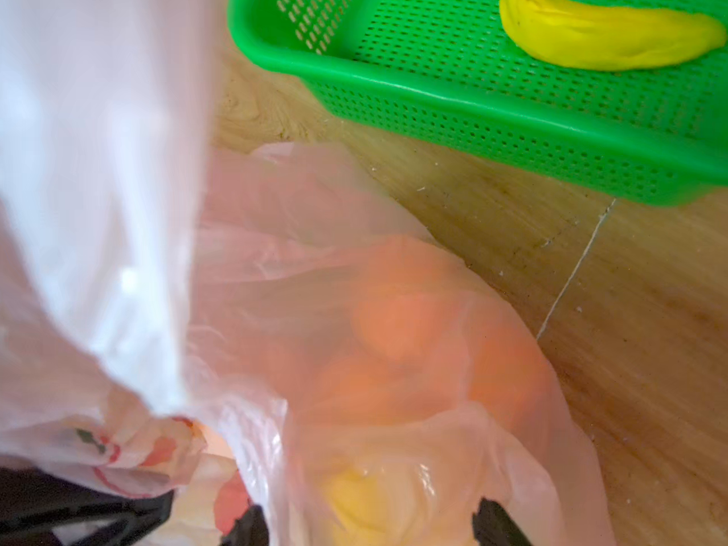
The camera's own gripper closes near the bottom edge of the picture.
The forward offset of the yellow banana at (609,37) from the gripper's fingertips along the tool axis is 9.6 in.
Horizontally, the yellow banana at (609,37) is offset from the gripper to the right.
